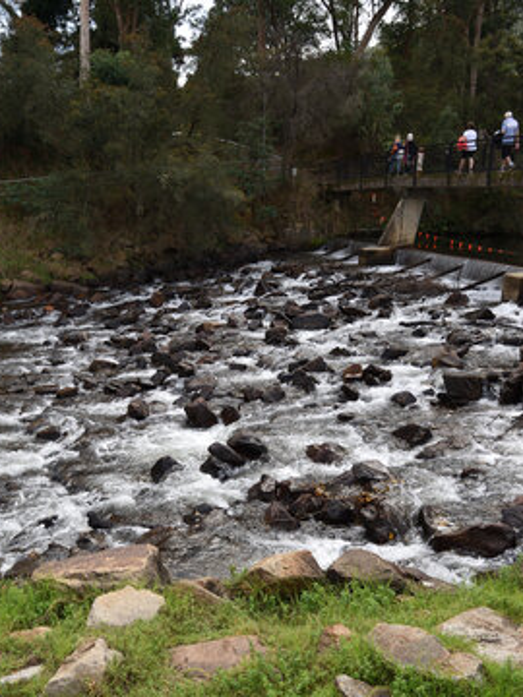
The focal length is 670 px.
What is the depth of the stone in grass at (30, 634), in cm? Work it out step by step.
Edge pixels: (11, 637), (51, 629)
Physical size: about 30.7 cm
Size in pixels = sqrt((51 - 11)^2 + (637 - 629)^2) = 41 px
Distance = focal length * physical size / size in pixels = 670 * 30.7 / 41 = 501.7 cm
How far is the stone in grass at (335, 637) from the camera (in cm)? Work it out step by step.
Edge pixels: (318, 642), (353, 632)
Physical size: about 24.3 cm
Size in pixels = sqrt((353 - 318)^2 + (642 - 632)^2) = 36 px
Distance = focal length * physical size / size in pixels = 670 * 24.3 / 36 = 452.2 cm
